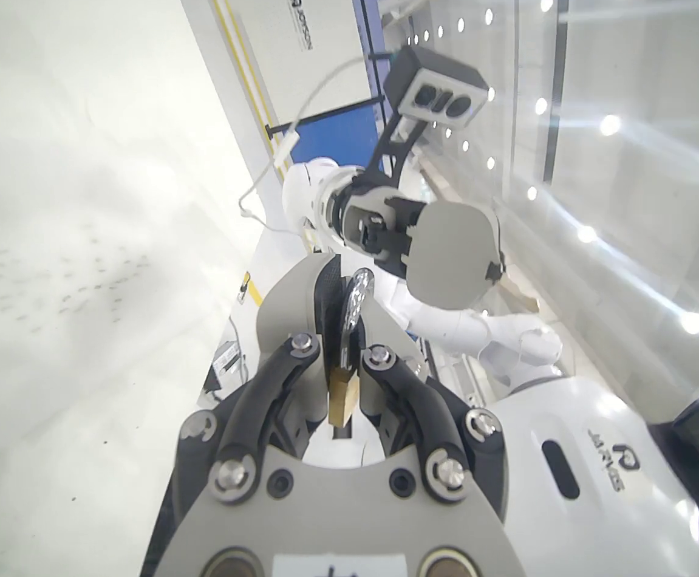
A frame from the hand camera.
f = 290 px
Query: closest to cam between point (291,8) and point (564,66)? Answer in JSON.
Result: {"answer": "point (291,8)"}
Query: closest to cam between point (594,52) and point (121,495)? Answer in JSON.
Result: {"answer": "point (121,495)"}
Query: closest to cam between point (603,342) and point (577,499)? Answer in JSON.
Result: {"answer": "point (577,499)"}
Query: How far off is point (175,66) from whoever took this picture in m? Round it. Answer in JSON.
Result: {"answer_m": 0.4}
